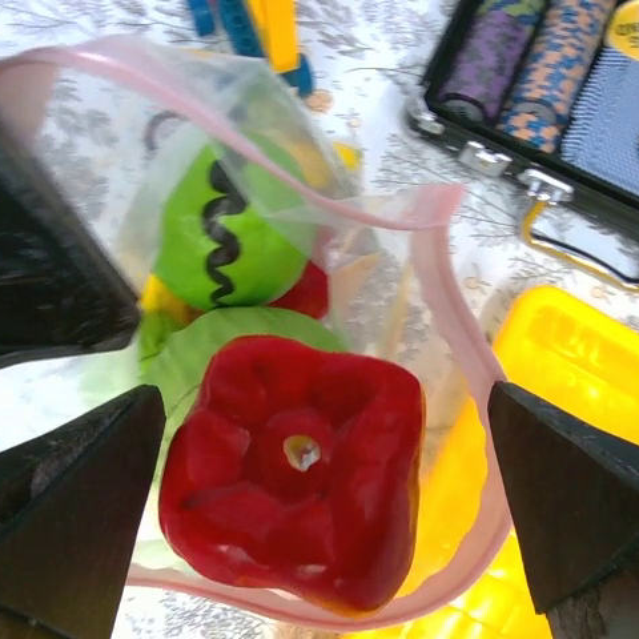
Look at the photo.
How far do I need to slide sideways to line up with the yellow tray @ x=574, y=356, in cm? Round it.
Should be 16 cm to the right.
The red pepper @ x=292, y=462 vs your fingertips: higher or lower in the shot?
In the shot, the red pepper @ x=292, y=462 appears lower than the fingertips.
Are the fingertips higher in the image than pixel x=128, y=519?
Yes.
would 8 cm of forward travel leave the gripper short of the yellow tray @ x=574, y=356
yes
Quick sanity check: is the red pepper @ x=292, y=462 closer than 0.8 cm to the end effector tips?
no
